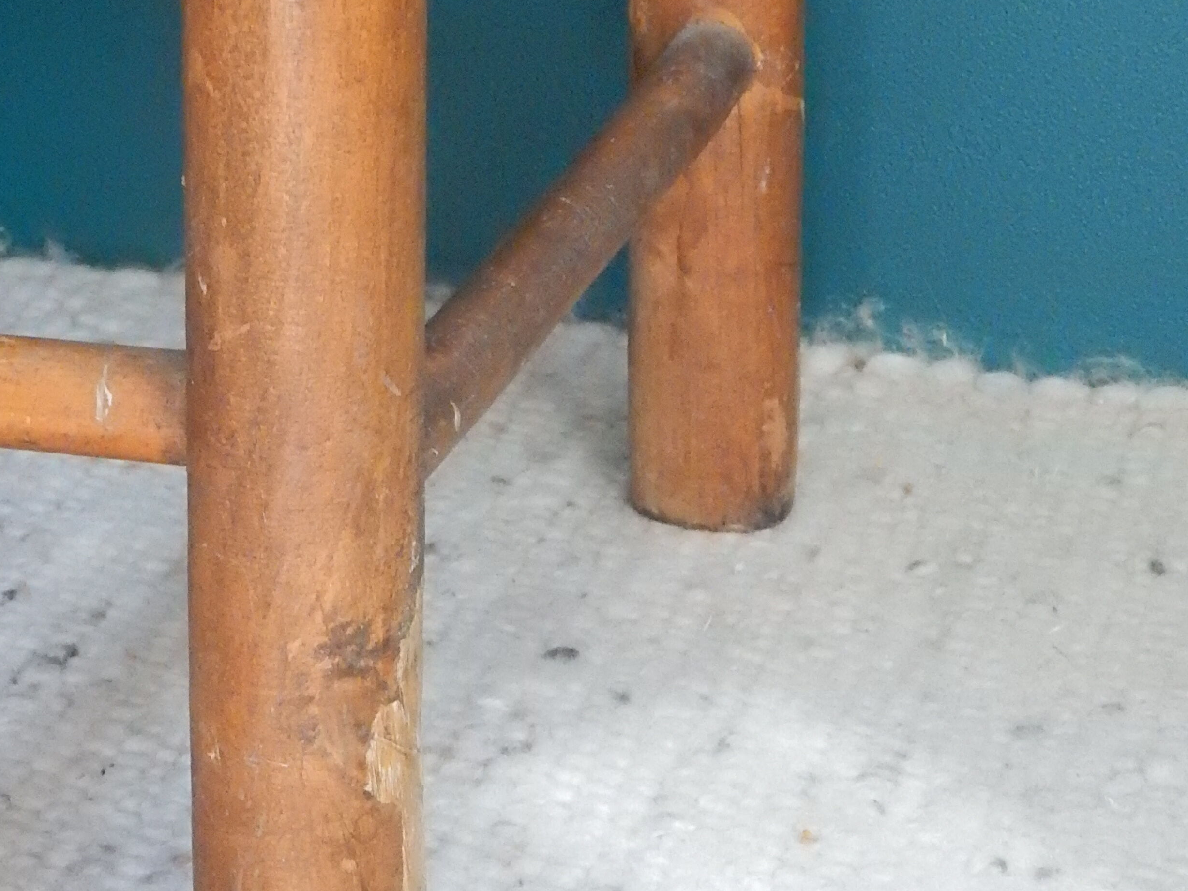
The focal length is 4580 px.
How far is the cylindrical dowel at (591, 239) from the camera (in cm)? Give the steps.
Edge pixels: (739, 29), (424, 407)
Actual size ≈ 10.4 cm
Size in pixels = sqrt((739 - 424)^2 + (407 - 29)^2) = 492 px
Depth = focal length * actual size / size in pixels = 4580 * 10.4 / 492 = 96.8 cm
